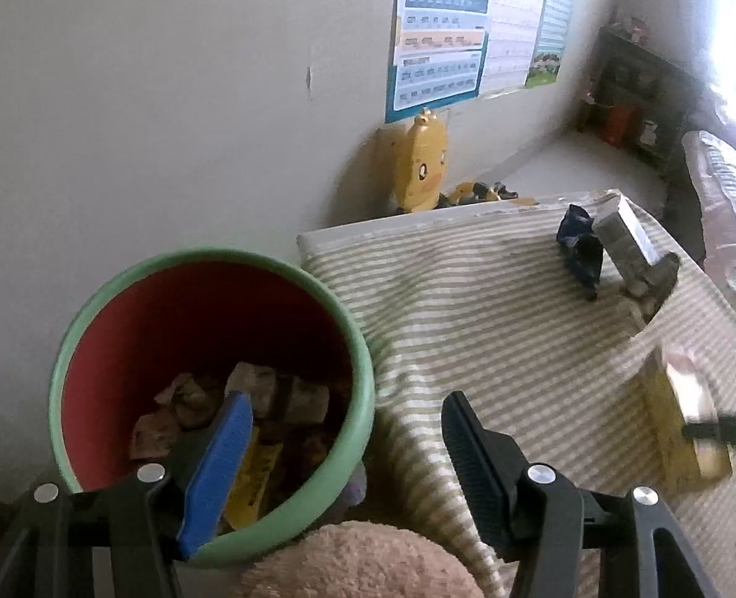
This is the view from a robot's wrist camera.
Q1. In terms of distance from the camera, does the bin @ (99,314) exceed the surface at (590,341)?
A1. Nope

